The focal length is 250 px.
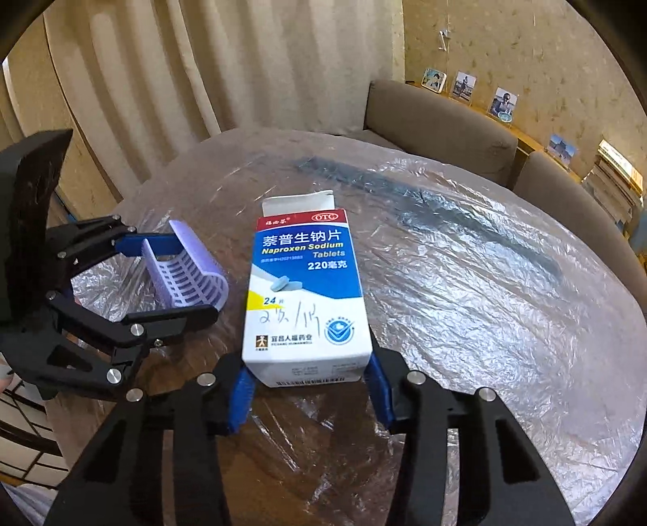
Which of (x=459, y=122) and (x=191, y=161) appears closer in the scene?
(x=191, y=161)

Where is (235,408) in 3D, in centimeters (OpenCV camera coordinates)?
(-2.4, 4.2, 6.8)

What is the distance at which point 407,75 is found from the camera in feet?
3.814

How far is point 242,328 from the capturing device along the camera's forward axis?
0.141m

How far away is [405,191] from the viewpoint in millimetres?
195

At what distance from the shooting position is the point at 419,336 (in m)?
0.127

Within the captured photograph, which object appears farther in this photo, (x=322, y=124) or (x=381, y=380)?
(x=322, y=124)

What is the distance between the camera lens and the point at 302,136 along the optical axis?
288 millimetres

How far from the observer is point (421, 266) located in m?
0.153

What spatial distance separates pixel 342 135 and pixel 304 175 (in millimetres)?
1374

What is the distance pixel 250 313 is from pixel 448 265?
0.435ft

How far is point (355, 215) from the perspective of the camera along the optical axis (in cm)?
18.7

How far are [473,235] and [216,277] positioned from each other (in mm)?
185

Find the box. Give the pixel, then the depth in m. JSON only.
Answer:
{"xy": [307, 291], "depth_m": 0.092}

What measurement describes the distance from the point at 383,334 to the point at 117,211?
35.1 cm

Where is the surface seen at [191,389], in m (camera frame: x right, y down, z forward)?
(-0.038, 0.037, 0.067)

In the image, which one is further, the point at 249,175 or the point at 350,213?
the point at 249,175

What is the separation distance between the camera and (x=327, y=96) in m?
1.141

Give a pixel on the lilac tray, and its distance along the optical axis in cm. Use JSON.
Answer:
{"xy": [186, 275], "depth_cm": 13.8}
